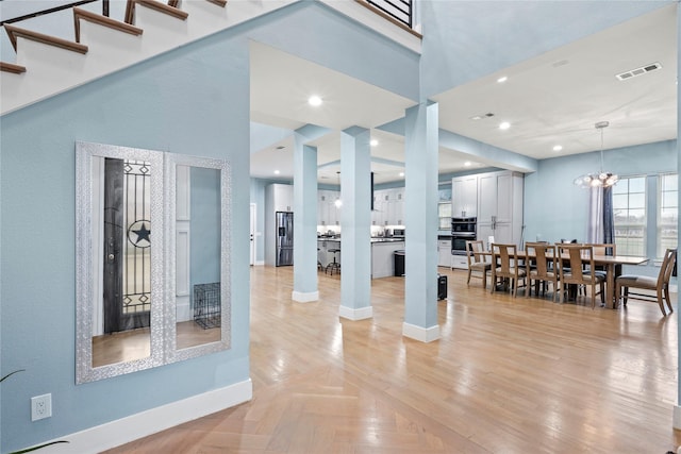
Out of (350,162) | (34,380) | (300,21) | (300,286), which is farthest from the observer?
(300,286)

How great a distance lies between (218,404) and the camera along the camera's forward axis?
222 centimetres

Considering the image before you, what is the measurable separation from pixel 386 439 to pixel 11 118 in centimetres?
266

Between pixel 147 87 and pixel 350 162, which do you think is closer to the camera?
pixel 147 87

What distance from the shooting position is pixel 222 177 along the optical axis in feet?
7.43

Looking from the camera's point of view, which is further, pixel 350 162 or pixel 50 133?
pixel 350 162

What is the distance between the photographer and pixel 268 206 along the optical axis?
10617 mm

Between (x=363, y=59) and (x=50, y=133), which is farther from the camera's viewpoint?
(x=363, y=59)

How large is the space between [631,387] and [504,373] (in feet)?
2.97

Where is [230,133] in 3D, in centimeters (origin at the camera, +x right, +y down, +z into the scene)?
(-78, -67, 231)

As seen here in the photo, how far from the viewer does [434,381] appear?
8.77 feet

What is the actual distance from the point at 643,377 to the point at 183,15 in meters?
4.43

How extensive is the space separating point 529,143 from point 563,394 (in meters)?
5.54

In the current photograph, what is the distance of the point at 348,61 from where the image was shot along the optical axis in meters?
2.96

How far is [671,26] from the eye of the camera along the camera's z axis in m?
2.46

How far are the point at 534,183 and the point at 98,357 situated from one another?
932 centimetres

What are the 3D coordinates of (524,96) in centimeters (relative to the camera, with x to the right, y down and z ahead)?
(232, -165, 410)

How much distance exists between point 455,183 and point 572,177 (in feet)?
9.11

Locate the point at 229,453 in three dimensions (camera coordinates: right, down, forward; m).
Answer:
(-0.63, 1.28, 1.83)

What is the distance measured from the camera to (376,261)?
7.73 m

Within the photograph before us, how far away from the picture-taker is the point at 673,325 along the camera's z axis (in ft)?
13.3

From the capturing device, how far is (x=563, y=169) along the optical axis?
7844mm

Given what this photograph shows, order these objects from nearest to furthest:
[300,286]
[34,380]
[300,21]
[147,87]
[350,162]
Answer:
[34,380]
[147,87]
[300,21]
[350,162]
[300,286]
